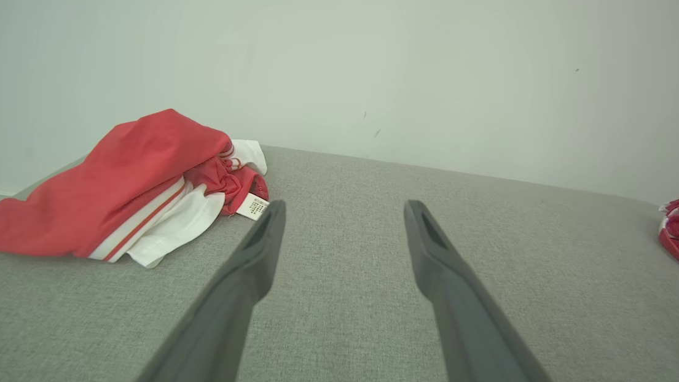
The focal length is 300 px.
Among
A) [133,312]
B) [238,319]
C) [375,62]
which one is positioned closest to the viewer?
[238,319]

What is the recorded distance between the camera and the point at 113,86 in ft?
1.829

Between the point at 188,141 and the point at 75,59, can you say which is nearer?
the point at 188,141

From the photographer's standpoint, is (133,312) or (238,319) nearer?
(238,319)

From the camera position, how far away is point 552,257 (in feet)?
1.034

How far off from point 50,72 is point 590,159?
1.129 metres

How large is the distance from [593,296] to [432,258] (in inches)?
12.29

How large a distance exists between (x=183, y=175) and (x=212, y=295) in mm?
246

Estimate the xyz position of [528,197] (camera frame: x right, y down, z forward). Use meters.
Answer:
(0.286, 0.010, 0.436)

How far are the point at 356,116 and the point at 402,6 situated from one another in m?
0.204

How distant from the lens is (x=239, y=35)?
0.523m

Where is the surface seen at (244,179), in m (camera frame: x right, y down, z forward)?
(-0.101, -0.013, 0.317)

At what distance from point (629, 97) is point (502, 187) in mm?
409

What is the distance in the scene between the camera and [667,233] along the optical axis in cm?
37.1

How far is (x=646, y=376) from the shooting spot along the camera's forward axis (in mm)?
213

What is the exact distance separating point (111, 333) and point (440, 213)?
330 millimetres

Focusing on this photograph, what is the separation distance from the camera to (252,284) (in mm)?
79

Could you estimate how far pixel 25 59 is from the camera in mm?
529

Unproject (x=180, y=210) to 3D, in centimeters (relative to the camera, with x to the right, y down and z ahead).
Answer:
(-14.4, 1.8, 26.8)

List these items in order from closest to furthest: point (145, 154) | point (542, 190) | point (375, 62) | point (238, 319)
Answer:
point (238, 319) → point (145, 154) → point (542, 190) → point (375, 62)

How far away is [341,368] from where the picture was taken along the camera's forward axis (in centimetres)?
19.6

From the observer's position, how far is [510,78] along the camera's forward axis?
1.848 ft

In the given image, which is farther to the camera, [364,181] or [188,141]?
[364,181]
